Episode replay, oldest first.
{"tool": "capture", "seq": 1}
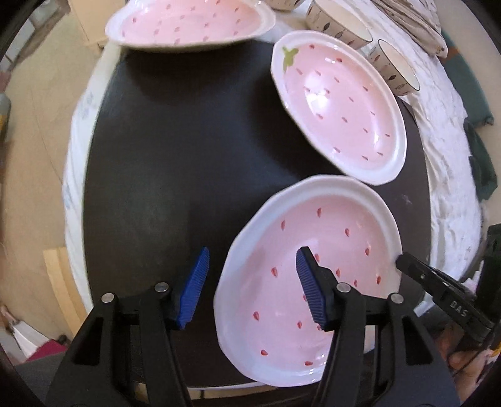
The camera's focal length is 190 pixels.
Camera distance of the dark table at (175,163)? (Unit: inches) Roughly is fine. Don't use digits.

six inches

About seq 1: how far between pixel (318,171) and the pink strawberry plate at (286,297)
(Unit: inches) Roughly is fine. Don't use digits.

five inches

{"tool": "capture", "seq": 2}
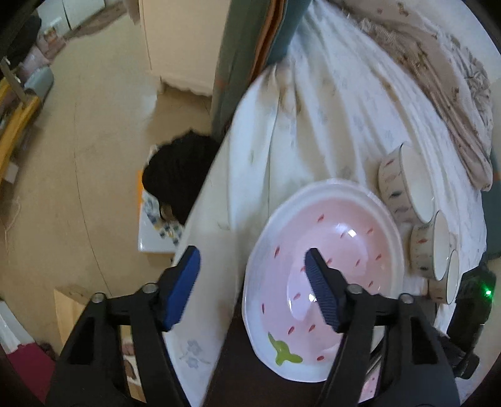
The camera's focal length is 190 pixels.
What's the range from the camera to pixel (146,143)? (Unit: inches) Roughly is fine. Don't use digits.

twenty-four inches

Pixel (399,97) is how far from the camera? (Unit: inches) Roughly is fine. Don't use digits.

twelve inches

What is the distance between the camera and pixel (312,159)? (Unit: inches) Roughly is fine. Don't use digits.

seven inches

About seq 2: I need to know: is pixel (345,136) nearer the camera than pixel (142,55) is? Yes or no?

yes

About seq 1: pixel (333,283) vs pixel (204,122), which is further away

pixel (204,122)

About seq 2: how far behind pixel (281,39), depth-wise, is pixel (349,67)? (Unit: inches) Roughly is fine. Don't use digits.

three inches

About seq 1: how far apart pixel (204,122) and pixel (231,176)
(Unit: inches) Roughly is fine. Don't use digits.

two inches

